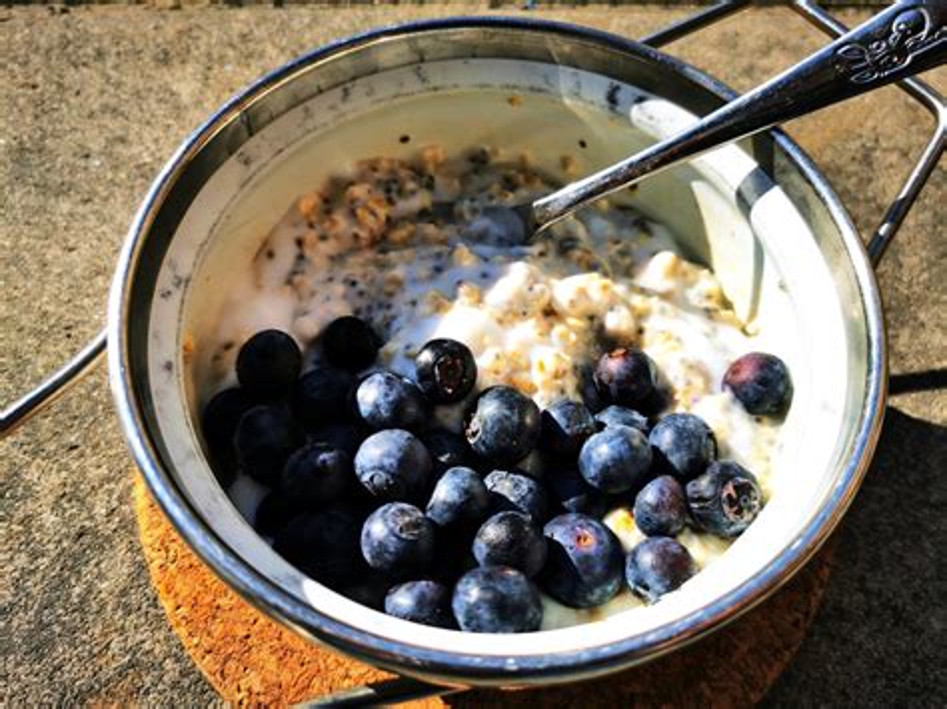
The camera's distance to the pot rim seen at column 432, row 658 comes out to 252 mm.
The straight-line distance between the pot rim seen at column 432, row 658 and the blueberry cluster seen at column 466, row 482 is 49 mm.
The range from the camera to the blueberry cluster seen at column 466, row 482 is 295 mm.
